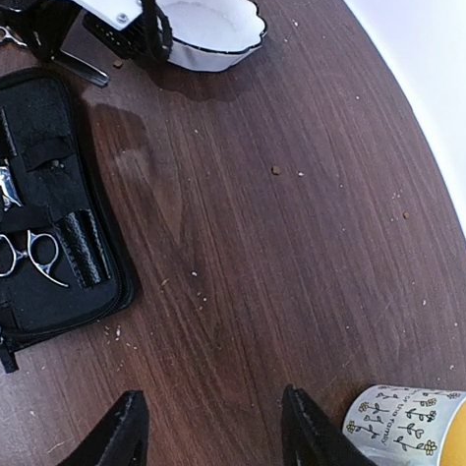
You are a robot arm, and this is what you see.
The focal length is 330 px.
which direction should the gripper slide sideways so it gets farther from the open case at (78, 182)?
Right.
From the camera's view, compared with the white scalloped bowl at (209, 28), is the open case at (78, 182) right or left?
Left.
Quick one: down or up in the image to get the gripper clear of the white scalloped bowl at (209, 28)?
Down.
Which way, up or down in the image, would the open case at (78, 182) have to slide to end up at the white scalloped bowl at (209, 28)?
Up.
